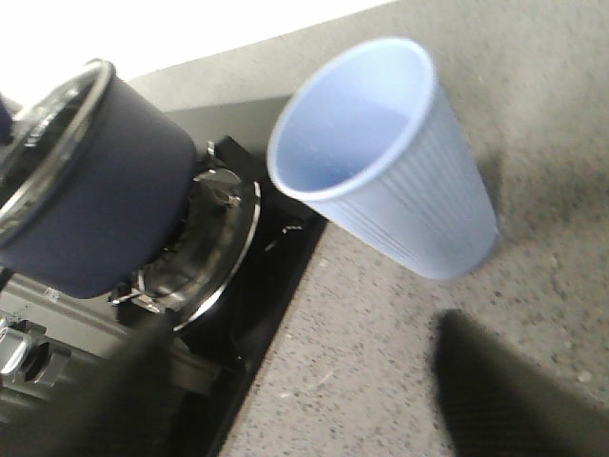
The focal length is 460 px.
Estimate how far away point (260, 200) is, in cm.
38.3
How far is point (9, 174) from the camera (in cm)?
29.1
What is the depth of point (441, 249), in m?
0.22
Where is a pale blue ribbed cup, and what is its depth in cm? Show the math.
Location: (368, 148)
Edge pixels: (327, 63), (417, 273)
Apparent size = √((417 − 327)² + (273 − 63)²) = 228 px
Real size ≈ 11.5 cm
Distance from the camera = focal length × real size / apparent size = 460 × 11.5 / 228 = 23.2 cm
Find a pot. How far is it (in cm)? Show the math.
Location: (98, 168)
Edge pixels: (9, 268), (156, 108)
Apparent size = √((156 − 9)² + (268 − 108)²) = 217 px
Real size ≈ 14.3 cm
Distance from the camera = focal length × real size / apparent size = 460 × 14.3 / 217 = 30.3 cm
